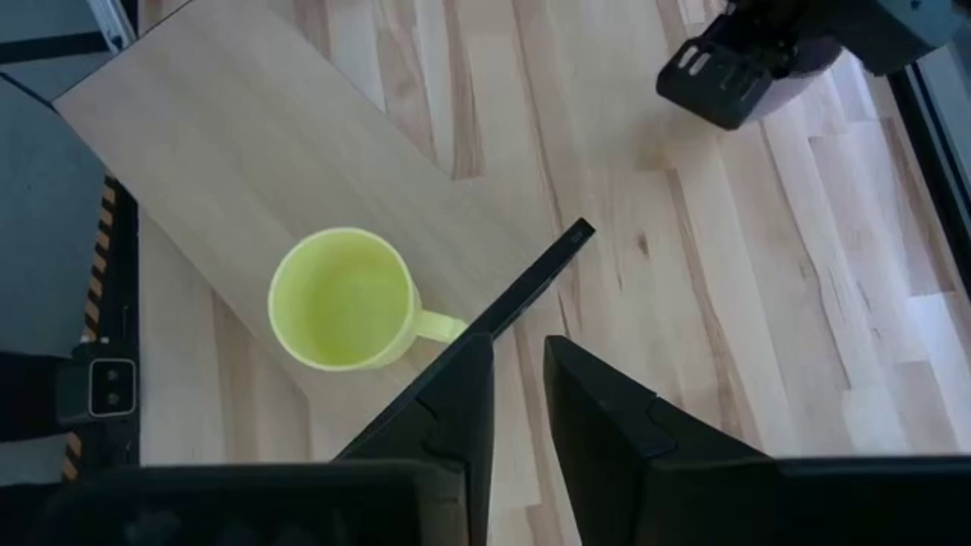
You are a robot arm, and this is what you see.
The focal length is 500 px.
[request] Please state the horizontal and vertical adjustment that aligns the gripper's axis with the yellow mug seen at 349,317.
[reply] Left: 11.2 centimetres / down: 10.7 centimetres
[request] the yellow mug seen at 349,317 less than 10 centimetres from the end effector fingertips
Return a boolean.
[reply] False
